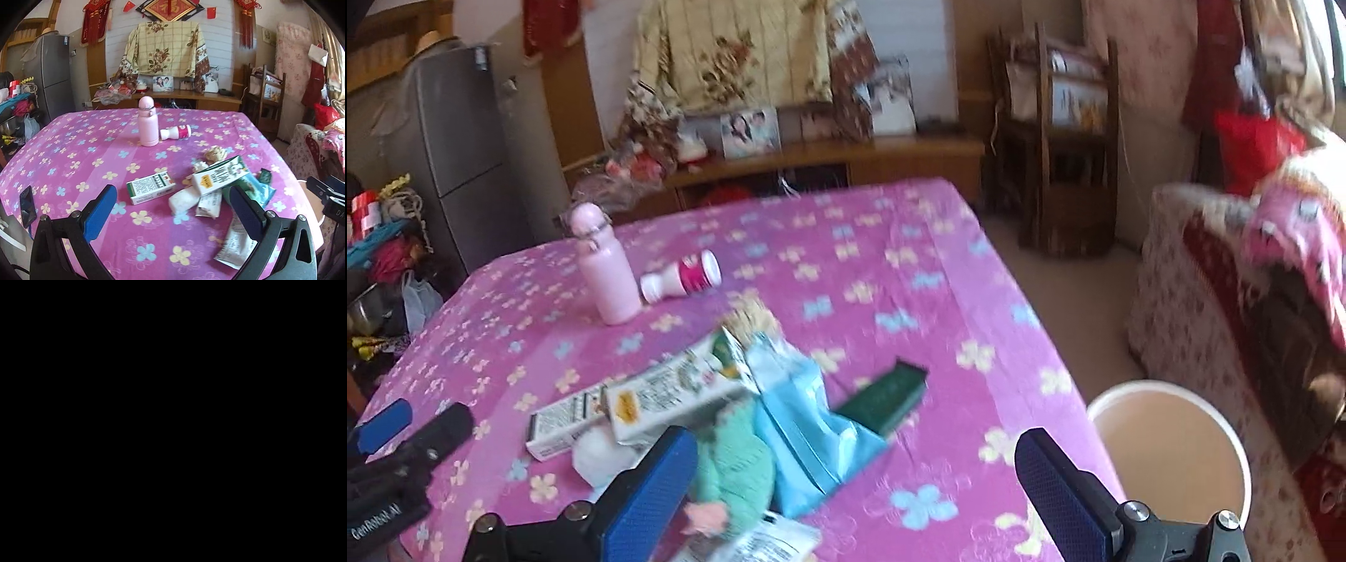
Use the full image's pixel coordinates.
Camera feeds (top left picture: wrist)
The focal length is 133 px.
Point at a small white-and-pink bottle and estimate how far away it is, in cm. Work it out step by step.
Pixel: (175, 132)
Endpoints: (159, 134), (191, 131)
Apparent span = sqrt((191 - 159)^2 + (134 - 131)^2) = 32 px
Real span ≈ 11.4 cm
Distance from the camera = focal length * real span / apparent span = 133 * 11.4 / 32 = 47.4 cm
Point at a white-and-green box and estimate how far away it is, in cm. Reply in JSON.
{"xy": [151, 188], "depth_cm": 27.7}
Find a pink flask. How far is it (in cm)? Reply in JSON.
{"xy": [148, 123], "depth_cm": 40.6}
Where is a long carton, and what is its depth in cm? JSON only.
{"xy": [218, 176], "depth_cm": 25.0}
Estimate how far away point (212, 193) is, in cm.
27.2
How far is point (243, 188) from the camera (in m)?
0.232
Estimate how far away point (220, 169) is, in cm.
25.5
